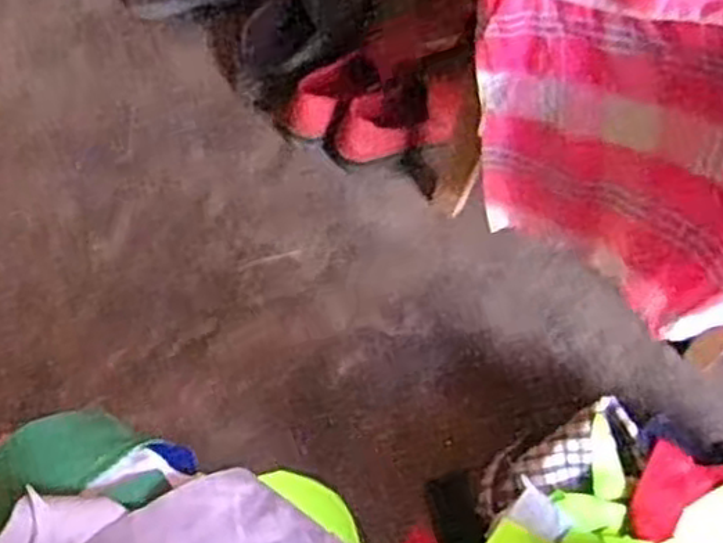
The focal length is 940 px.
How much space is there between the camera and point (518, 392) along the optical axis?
1059 millimetres

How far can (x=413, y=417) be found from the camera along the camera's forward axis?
1.065m

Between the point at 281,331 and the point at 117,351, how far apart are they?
19.1 cm

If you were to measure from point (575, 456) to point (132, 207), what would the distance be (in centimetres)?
60.1

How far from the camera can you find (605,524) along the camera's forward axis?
0.943 meters

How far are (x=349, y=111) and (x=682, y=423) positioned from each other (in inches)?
21.26

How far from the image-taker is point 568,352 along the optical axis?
1146mm

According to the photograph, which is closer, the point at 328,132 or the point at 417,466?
the point at 417,466

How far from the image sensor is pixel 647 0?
806 millimetres

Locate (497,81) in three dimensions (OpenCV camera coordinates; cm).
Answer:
(13.6, -19.1, 98.1)

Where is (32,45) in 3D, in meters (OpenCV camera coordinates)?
(-0.441, -0.302, 1.244)

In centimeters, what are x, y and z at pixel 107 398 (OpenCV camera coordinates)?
(-28.7, 14.3, 103.2)

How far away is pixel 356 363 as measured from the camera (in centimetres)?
107.4

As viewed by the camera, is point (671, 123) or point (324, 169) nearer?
point (671, 123)

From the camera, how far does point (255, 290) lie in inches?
43.73

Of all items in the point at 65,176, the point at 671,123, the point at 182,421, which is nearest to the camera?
the point at 671,123

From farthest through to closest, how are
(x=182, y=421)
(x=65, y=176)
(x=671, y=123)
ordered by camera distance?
(x=65, y=176)
(x=182, y=421)
(x=671, y=123)

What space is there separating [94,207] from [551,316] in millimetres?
573

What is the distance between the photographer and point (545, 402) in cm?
105.4

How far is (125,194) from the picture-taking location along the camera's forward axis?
116.5 cm

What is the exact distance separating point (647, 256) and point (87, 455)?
2.080 ft

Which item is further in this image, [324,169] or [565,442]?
[324,169]

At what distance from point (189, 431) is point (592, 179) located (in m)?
0.510
